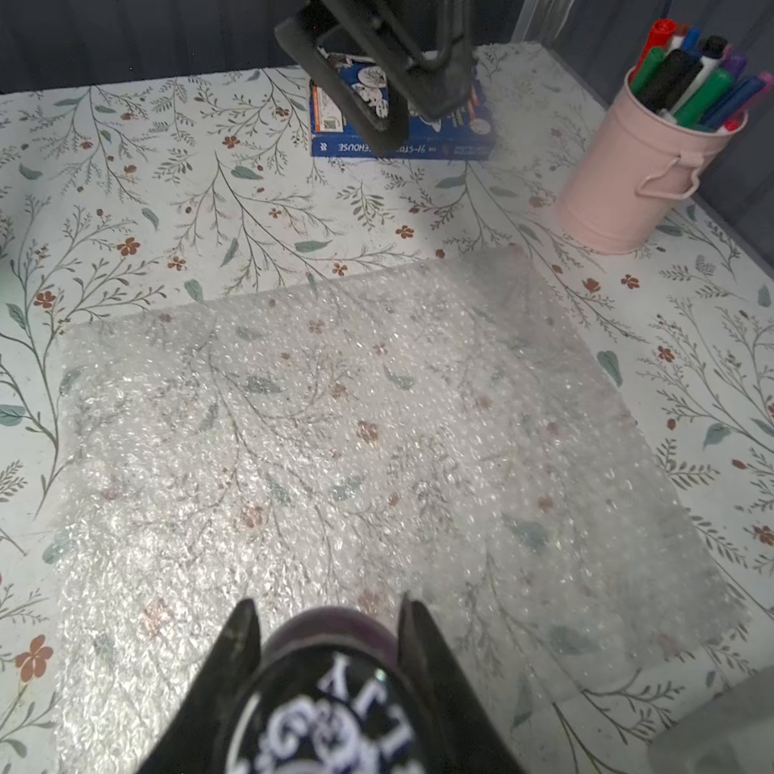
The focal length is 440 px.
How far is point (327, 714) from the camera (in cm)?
5.7
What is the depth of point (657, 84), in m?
0.321
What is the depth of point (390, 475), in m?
0.298
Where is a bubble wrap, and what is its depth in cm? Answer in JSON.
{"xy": [362, 439], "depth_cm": 30.8}
